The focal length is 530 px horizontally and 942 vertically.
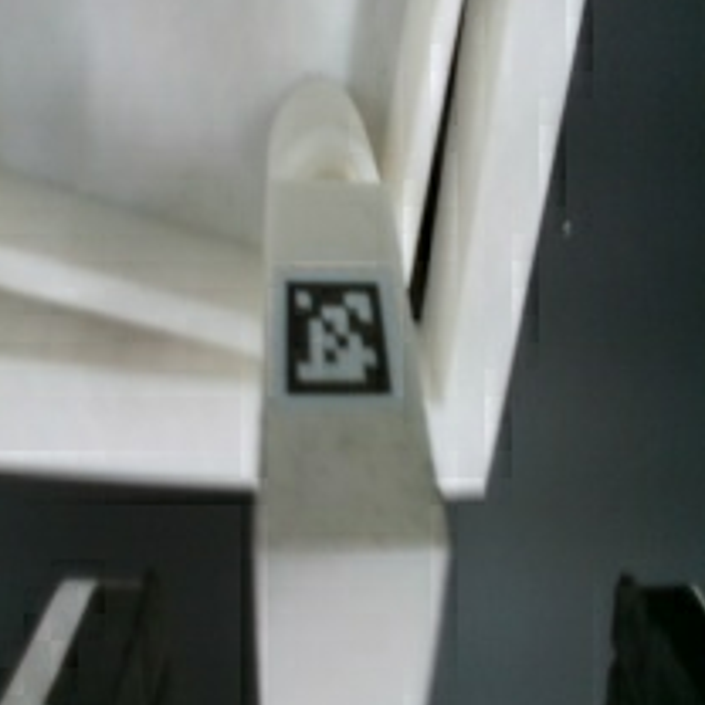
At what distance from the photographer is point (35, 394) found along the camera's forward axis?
14.5 centimetres

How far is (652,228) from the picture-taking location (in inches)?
7.53

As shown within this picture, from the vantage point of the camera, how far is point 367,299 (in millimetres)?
108

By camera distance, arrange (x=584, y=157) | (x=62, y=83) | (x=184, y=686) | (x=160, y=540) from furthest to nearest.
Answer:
(x=184, y=686)
(x=160, y=540)
(x=584, y=157)
(x=62, y=83)

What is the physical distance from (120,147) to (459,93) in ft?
0.321

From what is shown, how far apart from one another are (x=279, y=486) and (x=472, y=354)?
9.1 centimetres

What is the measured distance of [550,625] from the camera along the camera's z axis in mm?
244

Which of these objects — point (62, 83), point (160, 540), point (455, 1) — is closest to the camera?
point (455, 1)

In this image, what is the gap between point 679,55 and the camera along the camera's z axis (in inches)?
6.80

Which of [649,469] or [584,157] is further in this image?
[649,469]

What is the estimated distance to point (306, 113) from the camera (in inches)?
5.61

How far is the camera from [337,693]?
3.51 inches

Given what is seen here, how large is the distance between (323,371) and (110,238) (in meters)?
0.083

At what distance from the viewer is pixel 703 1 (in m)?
0.169

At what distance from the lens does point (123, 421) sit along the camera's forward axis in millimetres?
151

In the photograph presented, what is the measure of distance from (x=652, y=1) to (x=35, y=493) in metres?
0.222

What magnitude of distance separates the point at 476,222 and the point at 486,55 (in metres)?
0.026

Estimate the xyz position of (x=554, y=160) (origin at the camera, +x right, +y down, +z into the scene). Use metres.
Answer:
(0.067, -0.036, 0.178)

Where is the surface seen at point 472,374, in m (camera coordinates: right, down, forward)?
(0.037, 0.004, 0.163)

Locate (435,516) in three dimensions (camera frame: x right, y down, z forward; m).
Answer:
(0.013, 0.015, 0.084)

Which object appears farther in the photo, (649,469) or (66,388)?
(649,469)

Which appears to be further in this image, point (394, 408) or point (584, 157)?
point (584, 157)

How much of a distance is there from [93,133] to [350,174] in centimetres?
7.7
